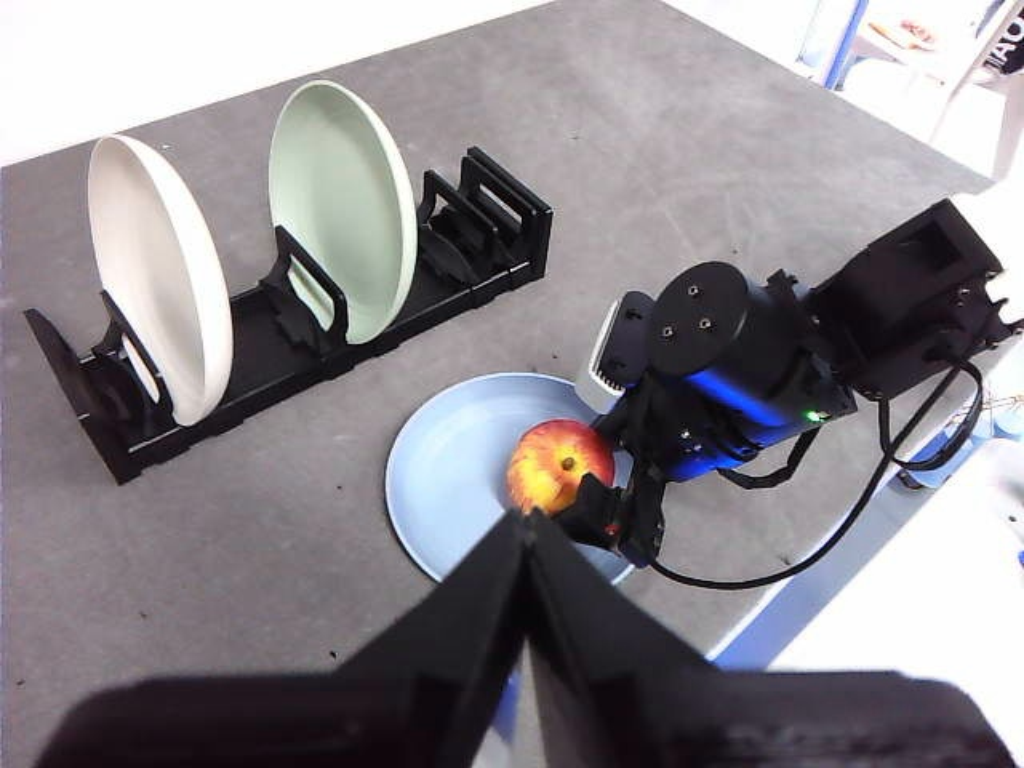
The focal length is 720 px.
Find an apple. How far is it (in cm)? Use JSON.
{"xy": [556, 452], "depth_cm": 50.0}
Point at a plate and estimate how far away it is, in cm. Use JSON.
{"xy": [453, 448], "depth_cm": 55.7}
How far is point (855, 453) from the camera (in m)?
0.594
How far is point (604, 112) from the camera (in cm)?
88.2
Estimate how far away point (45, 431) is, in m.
0.544
